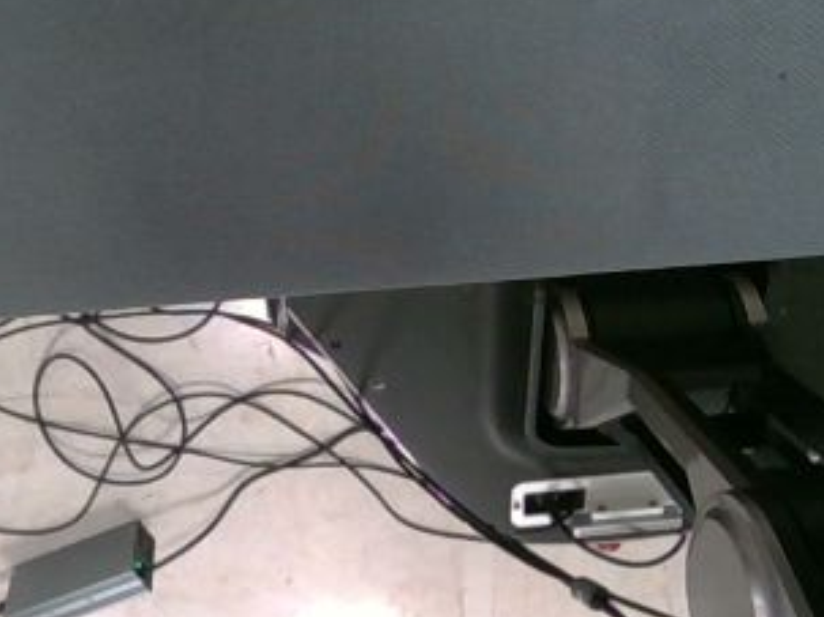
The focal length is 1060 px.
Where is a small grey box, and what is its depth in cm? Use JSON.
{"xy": [69, 583], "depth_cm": 141.0}
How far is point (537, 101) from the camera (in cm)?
20.8
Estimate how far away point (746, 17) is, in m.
0.200
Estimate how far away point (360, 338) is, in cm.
90.9
